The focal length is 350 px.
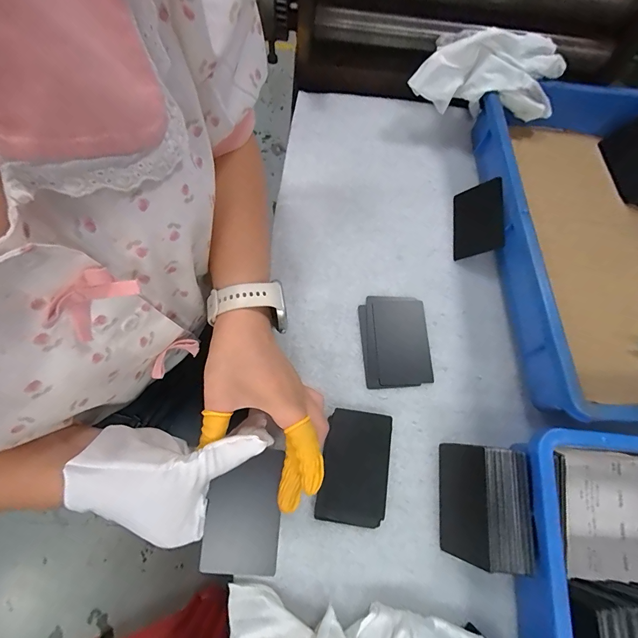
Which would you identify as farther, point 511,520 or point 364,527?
point 364,527

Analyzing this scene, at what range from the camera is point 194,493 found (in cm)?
23.9

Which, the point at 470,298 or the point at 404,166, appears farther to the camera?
the point at 404,166

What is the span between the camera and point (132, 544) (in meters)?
0.90

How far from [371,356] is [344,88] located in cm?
34.5

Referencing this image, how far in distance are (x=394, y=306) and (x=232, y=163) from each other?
0.20m

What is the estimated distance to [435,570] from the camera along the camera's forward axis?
0.952ft

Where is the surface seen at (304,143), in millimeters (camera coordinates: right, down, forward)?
(-18, -213, 424)

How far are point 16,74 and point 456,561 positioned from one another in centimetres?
41.0

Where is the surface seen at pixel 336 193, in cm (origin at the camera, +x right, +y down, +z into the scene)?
(2.0, -14.5, 40.4)

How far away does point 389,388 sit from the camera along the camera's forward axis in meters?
0.34

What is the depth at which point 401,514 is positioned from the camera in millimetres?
302

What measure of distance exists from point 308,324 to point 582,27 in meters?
0.45

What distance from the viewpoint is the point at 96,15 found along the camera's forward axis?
159 millimetres

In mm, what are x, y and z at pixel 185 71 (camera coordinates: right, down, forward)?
(-79, -147, 208)

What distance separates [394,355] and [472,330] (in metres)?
0.09

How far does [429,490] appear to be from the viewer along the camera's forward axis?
0.31 m

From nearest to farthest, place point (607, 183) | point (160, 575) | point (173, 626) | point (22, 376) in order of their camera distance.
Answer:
point (22, 376)
point (607, 183)
point (173, 626)
point (160, 575)

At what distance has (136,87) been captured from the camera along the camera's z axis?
17.8 centimetres

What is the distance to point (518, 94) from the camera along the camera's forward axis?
14.82 inches

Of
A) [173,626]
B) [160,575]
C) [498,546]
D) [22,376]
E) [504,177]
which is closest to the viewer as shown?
[22,376]

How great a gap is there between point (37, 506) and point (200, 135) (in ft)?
0.91
